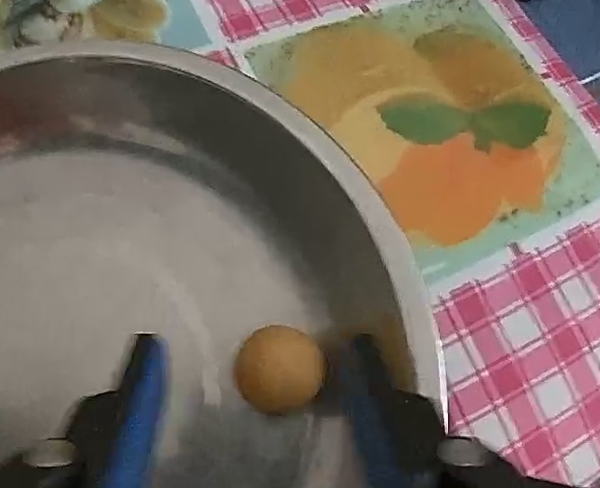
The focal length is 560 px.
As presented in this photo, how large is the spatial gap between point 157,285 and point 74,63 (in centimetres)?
8.2

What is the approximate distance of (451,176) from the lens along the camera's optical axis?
7.63 inches

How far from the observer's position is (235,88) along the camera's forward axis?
0.17 meters

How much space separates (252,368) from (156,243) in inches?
2.31

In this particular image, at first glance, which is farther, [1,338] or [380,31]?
[380,31]

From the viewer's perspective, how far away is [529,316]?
17.6 cm

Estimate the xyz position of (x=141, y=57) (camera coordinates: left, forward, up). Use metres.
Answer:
(0.052, 0.170, 0.062)

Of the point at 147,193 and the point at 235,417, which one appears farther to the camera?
the point at 147,193

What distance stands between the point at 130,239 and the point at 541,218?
147 millimetres

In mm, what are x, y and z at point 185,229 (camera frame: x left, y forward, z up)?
(38, 183, 5)

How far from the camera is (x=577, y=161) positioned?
0.20 metres

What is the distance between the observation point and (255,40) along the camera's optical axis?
0.21 m

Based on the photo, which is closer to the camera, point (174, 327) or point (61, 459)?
point (61, 459)

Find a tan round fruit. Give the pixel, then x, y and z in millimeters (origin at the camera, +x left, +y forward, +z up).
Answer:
[279, 368], at (5, 148, -34)

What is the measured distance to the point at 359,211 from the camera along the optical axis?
152 mm

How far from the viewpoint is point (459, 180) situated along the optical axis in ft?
0.63

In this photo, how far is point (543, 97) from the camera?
208 millimetres

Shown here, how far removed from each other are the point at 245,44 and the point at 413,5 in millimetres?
77
